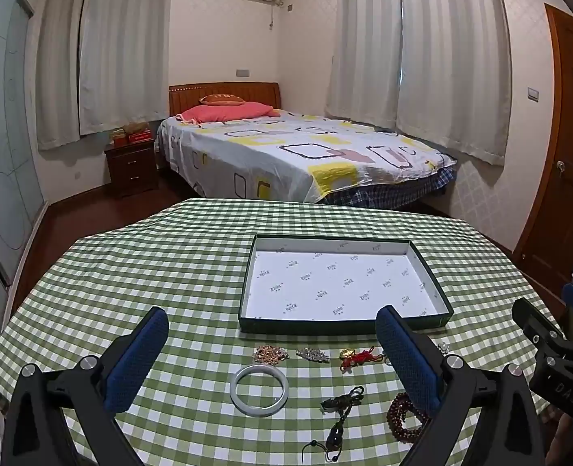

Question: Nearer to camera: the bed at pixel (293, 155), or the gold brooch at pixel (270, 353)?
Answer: gold brooch

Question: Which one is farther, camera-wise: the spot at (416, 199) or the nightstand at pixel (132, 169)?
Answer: nightstand at pixel (132, 169)

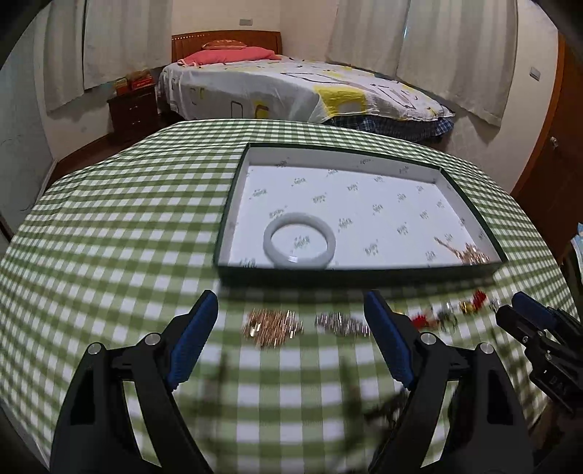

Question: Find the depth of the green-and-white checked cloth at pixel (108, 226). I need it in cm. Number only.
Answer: 21.2

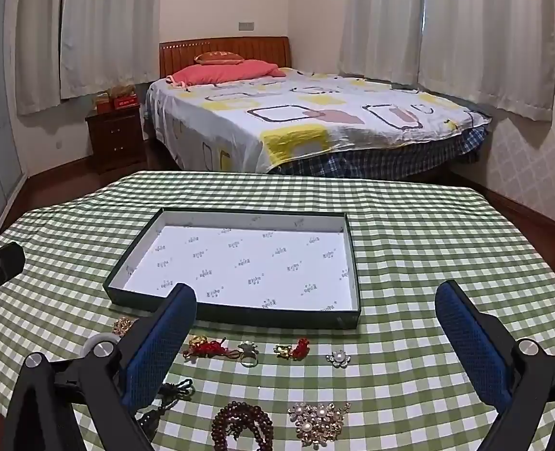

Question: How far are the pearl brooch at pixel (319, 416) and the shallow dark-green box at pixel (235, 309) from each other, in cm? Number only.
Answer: 14.5

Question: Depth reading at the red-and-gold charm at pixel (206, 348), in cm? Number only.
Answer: 29.7

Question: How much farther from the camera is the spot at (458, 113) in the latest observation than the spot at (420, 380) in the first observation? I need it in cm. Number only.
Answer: 118.8

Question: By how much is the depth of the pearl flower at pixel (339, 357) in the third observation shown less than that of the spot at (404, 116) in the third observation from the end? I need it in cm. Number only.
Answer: 139.6

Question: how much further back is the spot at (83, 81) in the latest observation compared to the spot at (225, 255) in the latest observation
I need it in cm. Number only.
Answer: 134.8

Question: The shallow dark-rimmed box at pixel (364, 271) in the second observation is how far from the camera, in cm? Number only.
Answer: 16.1

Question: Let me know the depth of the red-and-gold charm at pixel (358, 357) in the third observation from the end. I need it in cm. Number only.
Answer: 28.7

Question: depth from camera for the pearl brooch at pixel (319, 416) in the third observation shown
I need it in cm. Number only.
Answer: 23.4

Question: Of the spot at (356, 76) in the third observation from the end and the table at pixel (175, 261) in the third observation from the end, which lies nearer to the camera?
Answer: table at pixel (175, 261) in the third observation from the end

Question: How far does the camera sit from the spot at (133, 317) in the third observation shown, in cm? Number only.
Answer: 34.2

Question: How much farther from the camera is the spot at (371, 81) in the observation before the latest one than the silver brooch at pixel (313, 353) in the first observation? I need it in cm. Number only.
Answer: 73.9

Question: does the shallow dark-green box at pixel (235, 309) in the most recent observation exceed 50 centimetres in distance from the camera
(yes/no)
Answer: No

